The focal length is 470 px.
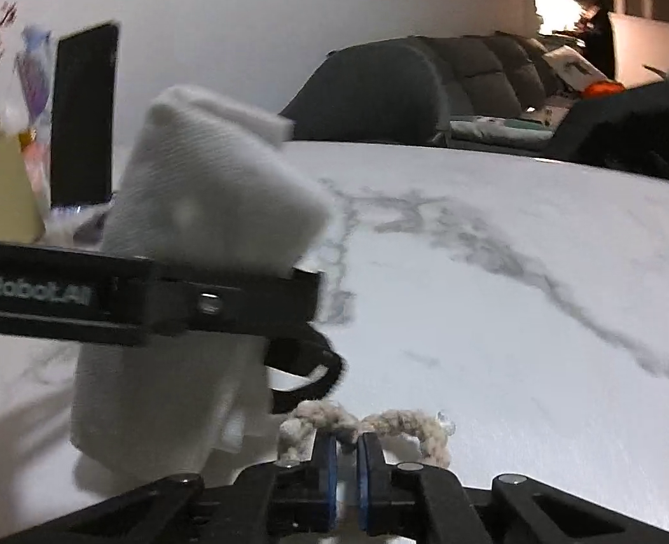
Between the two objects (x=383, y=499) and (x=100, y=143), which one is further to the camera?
(x=100, y=143)

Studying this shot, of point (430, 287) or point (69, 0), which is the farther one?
point (69, 0)

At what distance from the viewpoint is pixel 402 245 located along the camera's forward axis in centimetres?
30.5

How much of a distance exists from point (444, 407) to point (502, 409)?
0.94 inches

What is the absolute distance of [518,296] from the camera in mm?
241

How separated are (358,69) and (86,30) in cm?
90.0

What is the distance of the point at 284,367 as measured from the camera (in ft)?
0.531

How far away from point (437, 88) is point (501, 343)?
3.122 feet

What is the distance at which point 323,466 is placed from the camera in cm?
9.8

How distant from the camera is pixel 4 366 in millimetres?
238

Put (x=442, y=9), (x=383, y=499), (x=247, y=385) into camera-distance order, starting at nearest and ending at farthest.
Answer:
(x=383, y=499), (x=247, y=385), (x=442, y=9)

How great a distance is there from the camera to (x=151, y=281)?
100 mm

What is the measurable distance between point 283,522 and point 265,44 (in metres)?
1.273

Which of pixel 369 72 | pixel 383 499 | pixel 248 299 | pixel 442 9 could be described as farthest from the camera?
pixel 442 9

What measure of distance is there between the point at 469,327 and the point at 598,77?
132.85 inches

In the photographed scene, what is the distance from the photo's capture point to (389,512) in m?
0.083

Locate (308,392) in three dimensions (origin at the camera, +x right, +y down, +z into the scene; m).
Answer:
(-0.010, 0.045, 0.175)

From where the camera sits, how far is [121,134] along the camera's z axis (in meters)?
0.880

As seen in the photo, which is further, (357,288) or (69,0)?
(69,0)

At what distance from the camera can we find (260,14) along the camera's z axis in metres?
1.112

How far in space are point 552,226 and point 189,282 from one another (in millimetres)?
270

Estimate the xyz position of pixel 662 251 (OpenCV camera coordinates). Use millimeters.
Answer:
(222, -21, 267)

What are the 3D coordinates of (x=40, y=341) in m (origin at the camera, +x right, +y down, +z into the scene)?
(-0.188, 0.039, 0.259)
